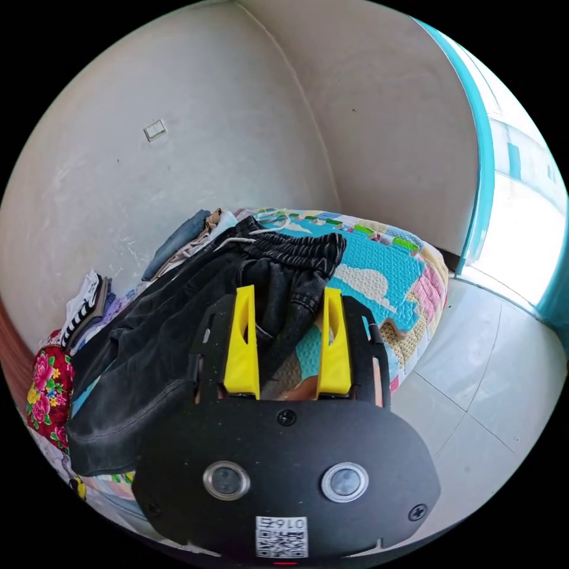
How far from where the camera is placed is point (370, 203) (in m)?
1.646

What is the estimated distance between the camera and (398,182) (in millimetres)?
1189

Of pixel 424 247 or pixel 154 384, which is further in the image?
pixel 424 247

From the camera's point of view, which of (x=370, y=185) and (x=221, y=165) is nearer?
(x=221, y=165)

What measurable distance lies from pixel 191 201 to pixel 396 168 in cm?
185.2

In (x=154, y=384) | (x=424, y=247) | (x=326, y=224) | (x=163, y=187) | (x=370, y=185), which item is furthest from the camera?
(x=370, y=185)

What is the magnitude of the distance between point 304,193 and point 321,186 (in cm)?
28.2

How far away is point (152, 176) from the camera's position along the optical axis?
85.4cm

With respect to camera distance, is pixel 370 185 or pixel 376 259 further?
pixel 370 185

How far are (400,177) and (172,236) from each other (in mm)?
2024

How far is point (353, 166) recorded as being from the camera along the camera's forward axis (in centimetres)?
144.5

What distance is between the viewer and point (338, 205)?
2.016m

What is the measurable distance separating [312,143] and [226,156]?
3.286ft

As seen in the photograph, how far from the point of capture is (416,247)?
29.9 centimetres

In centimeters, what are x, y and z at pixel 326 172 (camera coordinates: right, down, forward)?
(51.4, -139.5, 167.7)

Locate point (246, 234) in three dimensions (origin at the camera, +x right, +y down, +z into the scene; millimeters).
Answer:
(-138, -204, 598)

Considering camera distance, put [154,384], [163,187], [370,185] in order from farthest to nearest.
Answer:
[370,185] > [163,187] > [154,384]

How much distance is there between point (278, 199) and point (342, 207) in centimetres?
97.7

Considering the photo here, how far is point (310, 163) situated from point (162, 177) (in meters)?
1.471

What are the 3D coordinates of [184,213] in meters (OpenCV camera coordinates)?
(-0.807, -0.612, 1.129)

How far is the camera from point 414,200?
3.889 feet

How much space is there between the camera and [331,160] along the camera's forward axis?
158.6 cm

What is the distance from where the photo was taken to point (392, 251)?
307 millimetres
